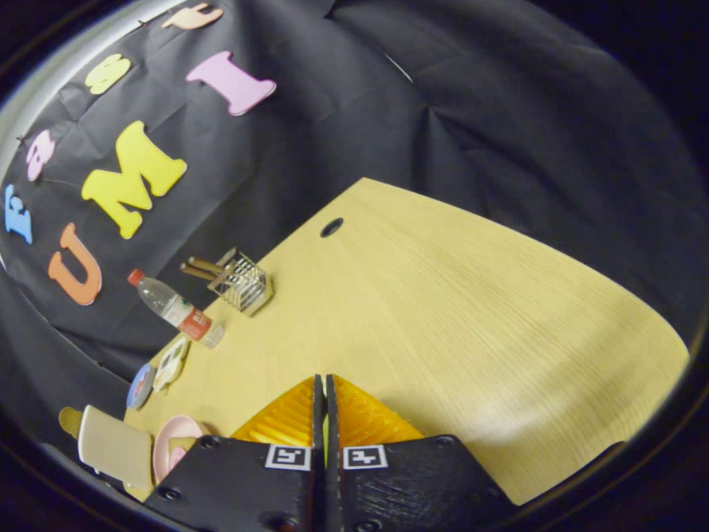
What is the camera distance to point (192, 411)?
31.7cm

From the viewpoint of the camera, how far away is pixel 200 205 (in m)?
0.662

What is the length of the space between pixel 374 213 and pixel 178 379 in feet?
1.975

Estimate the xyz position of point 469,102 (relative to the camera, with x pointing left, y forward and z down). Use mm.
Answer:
(-313, 484, -486)

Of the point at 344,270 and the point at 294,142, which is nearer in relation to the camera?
the point at 344,270

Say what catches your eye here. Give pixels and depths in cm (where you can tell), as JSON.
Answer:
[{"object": "desk", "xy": [455, 316], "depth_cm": 19.8}, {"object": "wire basket", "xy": [242, 282]}, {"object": "plate", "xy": [175, 445]}, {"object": "bottle", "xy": [177, 308], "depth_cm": 39.7}]

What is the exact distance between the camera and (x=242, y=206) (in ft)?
2.313

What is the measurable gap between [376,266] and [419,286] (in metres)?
0.085

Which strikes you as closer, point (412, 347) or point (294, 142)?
point (412, 347)

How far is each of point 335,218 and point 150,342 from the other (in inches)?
36.51

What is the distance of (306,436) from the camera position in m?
0.077

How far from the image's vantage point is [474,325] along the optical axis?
0.179m

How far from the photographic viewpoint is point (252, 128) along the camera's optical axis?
60.8cm

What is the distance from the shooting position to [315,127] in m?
0.660

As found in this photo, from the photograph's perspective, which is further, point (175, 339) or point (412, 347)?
point (175, 339)

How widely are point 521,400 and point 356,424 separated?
107 mm

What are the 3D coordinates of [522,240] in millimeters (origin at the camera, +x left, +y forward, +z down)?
(-157, 200, -26)

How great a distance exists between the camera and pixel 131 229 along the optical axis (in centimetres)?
60.3
